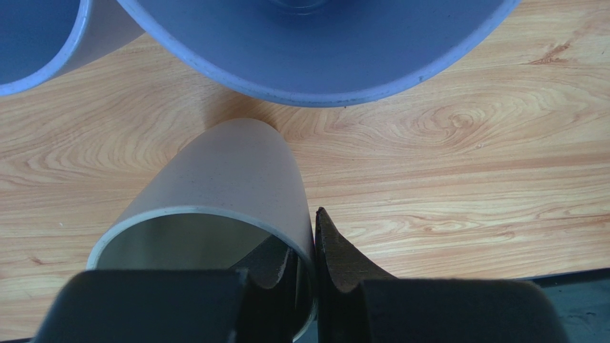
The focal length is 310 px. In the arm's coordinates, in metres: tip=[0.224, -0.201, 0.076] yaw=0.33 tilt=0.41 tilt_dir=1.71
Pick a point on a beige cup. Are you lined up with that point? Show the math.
Beige cup: at (222, 178)
Spot straight below the gripper: (300, 155)
Gap right in the picture ≈ -0.031 m
Gap up in the picture ≈ 0.036 m (measured parallel to the ground, though from here the point appears below the landing spot)
Picture right, in the arm's axes = (cos(yaw), sin(yaw)) = (cos(0.33), sin(0.33)) = (0.946, 0.324)
Picture up, in the arm's axes = (-sin(yaw), cos(yaw)) = (-0.324, 0.946)
Move = gap right · picture right + gap up · picture up = -0.031 · (0.946, 0.324) + 0.036 · (-0.324, 0.946) = (-0.041, 0.024) m
Target = tip + move = (0.224, -0.201) + (-0.041, 0.024) = (0.183, -0.177) m
Length of the move = √((-0.041)² + 0.024²) = 0.048 m
Lined up (within 0.02 m)? 0.048 ≥ 0.02, so no
